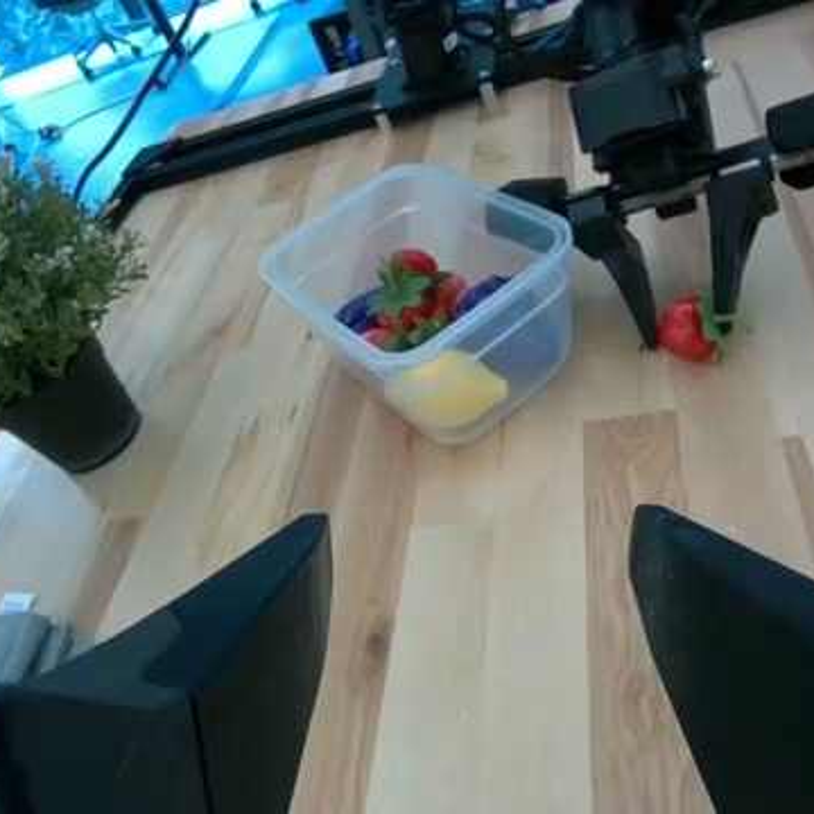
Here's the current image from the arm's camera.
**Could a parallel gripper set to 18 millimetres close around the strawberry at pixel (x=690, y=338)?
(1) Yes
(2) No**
2

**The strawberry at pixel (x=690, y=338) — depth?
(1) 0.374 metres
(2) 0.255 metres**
1

